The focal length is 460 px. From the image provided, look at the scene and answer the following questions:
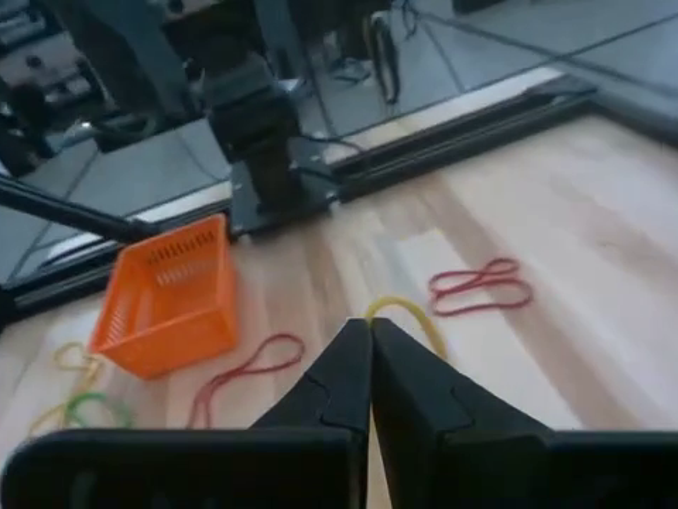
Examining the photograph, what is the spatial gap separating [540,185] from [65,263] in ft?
1.835

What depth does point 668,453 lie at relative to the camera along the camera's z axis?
3.6 cm

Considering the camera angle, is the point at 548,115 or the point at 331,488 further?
the point at 548,115

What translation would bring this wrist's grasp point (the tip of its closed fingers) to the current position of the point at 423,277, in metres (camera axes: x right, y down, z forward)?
(0.064, 0.000, 0.283)

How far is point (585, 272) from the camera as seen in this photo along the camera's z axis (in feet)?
1.138

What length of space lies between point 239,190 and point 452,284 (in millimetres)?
315

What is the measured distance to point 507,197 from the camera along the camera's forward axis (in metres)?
0.449

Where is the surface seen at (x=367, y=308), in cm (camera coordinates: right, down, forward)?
(2.4, 4.5, 38.1)

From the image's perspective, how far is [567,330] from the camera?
311 mm

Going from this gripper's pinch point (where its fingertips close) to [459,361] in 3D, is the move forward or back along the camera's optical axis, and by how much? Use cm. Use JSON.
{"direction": "forward", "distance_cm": 20.6}

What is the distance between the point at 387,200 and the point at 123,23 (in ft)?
1.220

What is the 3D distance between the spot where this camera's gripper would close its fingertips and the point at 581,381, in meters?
0.227

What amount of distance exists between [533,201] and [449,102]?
0.291 m

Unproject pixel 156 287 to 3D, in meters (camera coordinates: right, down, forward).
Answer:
(-0.193, 0.035, 0.476)

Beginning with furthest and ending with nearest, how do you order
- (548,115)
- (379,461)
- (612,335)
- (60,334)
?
(548,115), (60,334), (612,335), (379,461)

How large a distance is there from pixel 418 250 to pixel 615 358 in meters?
0.181

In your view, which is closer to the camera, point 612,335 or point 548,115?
point 612,335

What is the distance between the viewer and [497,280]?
0.364 m

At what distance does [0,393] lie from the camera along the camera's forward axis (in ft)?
1.401

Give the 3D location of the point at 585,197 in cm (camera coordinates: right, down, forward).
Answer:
(22.1, -5.1, 41.6)

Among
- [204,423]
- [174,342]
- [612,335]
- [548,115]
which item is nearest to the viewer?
[612,335]

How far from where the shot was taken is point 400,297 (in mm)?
380

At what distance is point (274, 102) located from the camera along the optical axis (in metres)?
0.444

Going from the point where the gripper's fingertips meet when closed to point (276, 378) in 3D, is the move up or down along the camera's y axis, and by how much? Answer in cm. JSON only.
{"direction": "down", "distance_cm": 7.5}

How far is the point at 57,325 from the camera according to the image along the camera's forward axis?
1.621ft

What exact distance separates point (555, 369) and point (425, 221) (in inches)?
7.98

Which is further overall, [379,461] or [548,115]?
[548,115]
